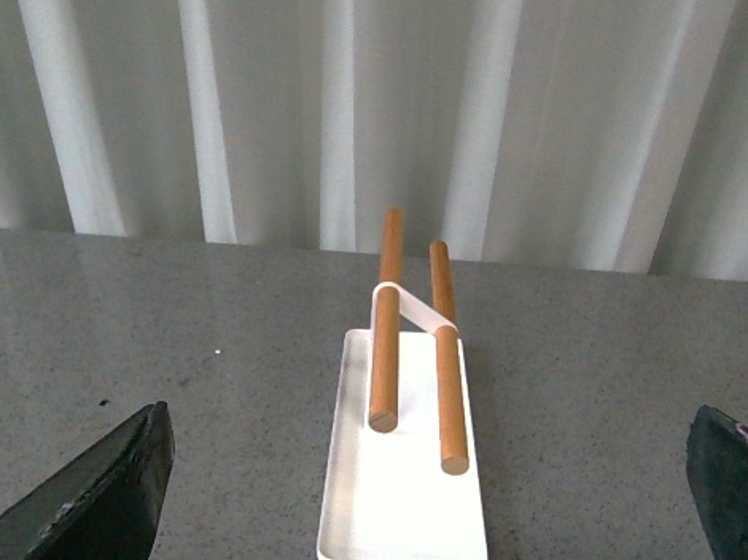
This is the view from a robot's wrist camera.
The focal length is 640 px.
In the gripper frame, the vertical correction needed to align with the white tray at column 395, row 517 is 26.6 cm down.
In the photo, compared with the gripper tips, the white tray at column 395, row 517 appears lower.
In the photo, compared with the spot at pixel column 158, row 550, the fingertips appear higher.
